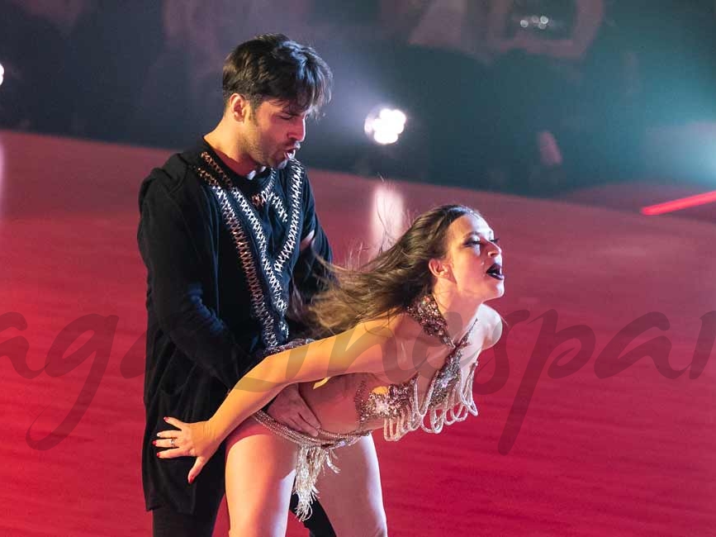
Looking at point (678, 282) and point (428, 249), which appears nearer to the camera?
point (428, 249)

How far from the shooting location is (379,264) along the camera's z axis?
15.5 feet

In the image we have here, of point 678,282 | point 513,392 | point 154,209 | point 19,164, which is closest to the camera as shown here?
point 154,209

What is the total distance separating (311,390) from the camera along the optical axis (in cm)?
461

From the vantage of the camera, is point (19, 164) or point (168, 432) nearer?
point (168, 432)

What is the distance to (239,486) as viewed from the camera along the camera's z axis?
14.7ft

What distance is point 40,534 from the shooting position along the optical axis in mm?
6882

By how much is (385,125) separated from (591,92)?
163 centimetres

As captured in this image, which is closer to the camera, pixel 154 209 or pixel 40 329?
pixel 154 209

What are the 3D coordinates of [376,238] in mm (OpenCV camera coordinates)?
(99, -164, 14884)

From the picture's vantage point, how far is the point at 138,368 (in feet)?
33.2

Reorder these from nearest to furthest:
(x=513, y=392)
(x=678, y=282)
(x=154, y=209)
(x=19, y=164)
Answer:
(x=154, y=209) → (x=513, y=392) → (x=678, y=282) → (x=19, y=164)

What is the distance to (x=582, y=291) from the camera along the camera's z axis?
519 inches

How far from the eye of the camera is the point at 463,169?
2011 centimetres

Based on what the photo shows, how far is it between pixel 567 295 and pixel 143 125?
966cm

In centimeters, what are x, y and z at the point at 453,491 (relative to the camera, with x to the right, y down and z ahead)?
(28, 64, 787)

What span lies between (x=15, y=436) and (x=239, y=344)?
12.8ft

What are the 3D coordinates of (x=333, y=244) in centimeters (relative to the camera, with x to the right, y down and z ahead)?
(-13, -13, 1442)

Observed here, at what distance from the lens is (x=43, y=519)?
7.09 metres

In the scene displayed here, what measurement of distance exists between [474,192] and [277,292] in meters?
15.2

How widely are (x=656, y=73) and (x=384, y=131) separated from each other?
211 centimetres

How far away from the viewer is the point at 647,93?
64.5 ft

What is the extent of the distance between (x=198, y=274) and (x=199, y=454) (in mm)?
307
